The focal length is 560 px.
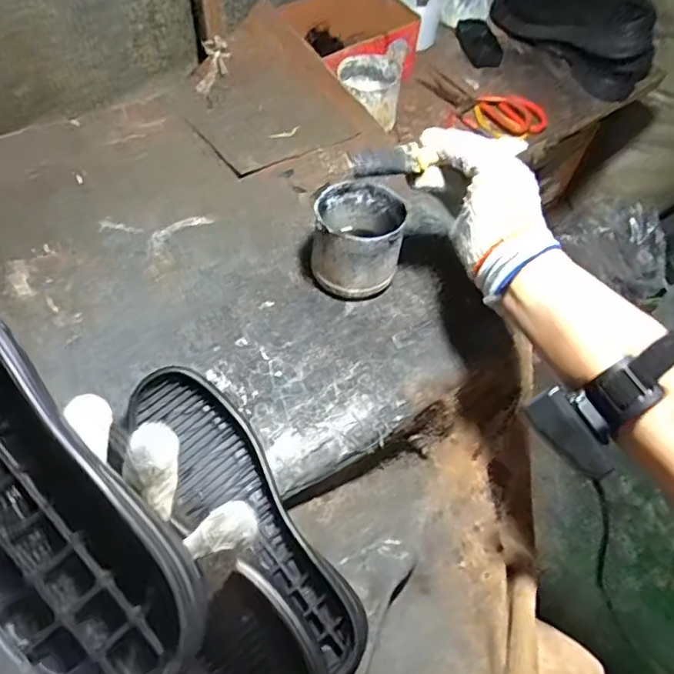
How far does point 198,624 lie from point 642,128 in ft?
4.689

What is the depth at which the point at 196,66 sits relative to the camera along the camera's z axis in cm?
80.3

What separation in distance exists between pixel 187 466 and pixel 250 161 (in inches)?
15.96

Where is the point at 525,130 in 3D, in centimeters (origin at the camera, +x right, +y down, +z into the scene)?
(28.5, -31.3, 85.2)

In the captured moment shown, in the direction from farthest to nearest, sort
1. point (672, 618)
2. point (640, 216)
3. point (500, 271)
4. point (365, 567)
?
point (640, 216), point (672, 618), point (365, 567), point (500, 271)

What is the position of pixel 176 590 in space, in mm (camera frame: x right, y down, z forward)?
(-67, 106, 236)

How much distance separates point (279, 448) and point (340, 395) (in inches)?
3.00

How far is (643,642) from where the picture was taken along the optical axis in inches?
37.26

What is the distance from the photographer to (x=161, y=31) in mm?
751

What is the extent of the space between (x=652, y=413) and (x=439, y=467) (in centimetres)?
26.1

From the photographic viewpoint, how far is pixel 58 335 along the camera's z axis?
546 millimetres

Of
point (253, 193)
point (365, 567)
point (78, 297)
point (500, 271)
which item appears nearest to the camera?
point (500, 271)

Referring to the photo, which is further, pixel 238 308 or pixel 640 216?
pixel 640 216

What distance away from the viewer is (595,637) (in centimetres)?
99.3

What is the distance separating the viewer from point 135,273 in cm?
59.9

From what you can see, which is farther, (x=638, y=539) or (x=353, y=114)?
(x=638, y=539)

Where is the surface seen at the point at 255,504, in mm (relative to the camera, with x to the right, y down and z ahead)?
(-68, 139, 467)

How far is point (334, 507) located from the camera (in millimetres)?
538

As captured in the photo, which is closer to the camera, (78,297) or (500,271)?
(500,271)

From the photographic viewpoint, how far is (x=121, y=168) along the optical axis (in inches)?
27.22

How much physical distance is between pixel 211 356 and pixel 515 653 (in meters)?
0.360

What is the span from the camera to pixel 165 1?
28.82 inches

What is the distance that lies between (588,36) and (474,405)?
71.1 cm
